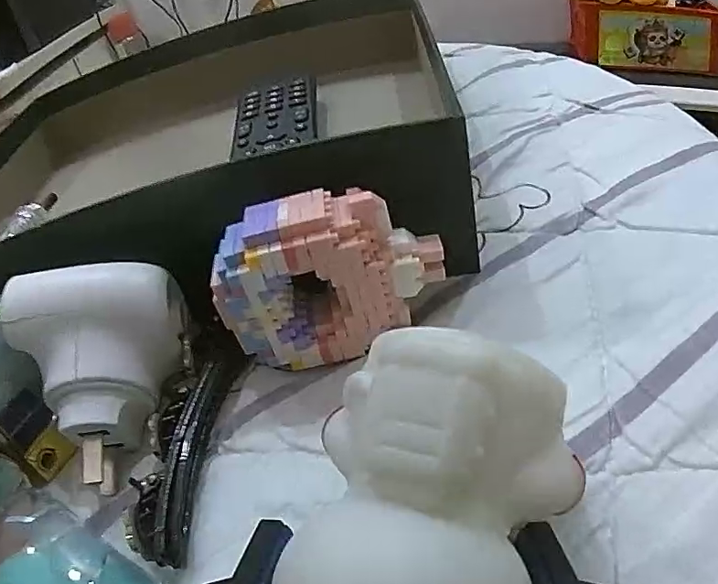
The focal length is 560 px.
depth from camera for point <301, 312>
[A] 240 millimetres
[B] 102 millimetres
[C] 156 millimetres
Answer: [C] 156 millimetres
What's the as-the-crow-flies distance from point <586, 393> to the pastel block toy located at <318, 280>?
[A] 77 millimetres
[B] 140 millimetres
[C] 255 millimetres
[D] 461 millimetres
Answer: [A] 77 millimetres
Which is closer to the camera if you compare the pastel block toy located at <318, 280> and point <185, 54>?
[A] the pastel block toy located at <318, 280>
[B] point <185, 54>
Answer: [A] the pastel block toy located at <318, 280>
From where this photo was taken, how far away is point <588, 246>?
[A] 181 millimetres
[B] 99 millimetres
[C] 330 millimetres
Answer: [A] 181 millimetres
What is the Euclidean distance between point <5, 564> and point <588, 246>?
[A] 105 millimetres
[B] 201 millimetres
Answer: [B] 201 millimetres
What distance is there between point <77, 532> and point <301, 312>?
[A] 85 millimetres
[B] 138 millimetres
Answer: [A] 85 millimetres
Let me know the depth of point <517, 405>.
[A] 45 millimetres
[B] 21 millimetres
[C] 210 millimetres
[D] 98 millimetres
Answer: [D] 98 millimetres
